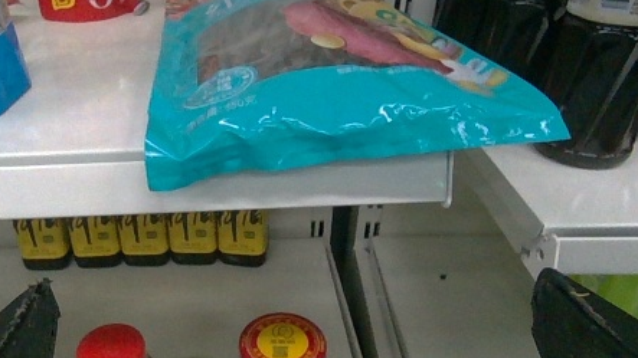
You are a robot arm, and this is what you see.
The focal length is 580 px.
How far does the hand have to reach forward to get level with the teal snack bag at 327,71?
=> 21.6cm
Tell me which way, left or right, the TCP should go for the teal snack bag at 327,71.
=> right
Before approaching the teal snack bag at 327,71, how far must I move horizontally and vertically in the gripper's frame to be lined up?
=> right 4.0cm / down 3.7cm
